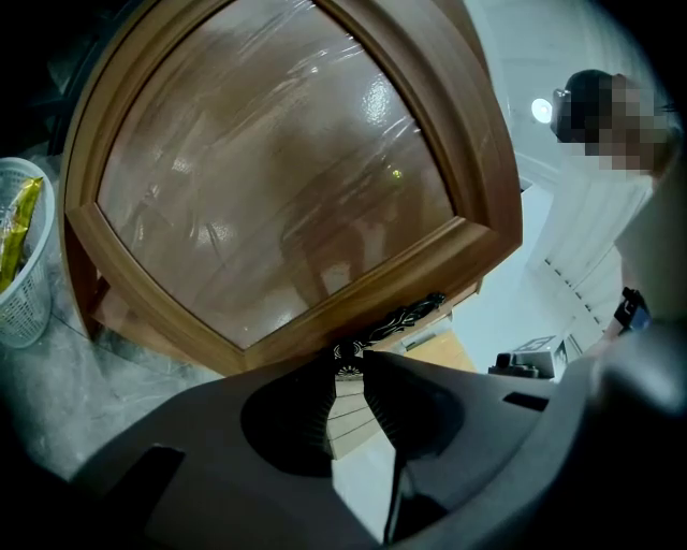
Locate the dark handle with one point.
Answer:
(406, 315)

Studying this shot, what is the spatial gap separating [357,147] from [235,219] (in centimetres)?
9.7

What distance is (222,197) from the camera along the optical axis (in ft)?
0.28

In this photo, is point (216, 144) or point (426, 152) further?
point (426, 152)

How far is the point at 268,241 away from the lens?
11.8 centimetres

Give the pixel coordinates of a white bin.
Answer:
(22,273)

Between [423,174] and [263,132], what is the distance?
0.11 m

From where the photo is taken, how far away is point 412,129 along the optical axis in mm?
83

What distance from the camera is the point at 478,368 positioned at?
1533mm

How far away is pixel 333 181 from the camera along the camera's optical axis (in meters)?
0.10

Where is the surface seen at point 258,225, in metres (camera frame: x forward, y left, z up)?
(0.107, 0.064, 0.036)

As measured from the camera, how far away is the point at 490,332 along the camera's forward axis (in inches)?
64.32

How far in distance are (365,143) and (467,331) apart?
2527mm

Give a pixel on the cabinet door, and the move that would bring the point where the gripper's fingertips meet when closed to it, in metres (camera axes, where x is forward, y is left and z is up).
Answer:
[280, 173], offset (-0.021, 0.049, 0.117)

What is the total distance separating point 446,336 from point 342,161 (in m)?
2.46

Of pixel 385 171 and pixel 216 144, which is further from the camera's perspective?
pixel 385 171

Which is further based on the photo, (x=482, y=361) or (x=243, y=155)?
(x=482, y=361)

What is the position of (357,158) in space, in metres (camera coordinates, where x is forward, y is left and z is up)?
(0.093, -0.008, 0.076)

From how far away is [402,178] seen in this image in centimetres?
10.8

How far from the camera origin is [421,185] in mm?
114
